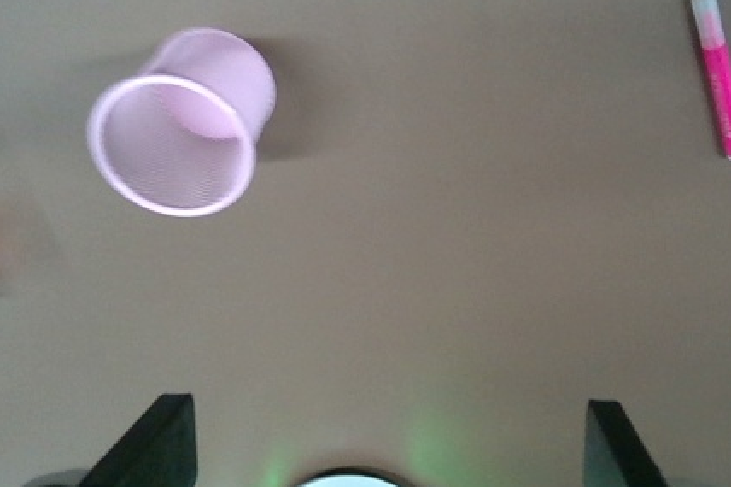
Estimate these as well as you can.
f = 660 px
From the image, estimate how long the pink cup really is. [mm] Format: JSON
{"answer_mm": 124}
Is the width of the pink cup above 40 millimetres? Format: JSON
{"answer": true}
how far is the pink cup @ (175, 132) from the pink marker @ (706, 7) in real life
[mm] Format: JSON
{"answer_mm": 366}
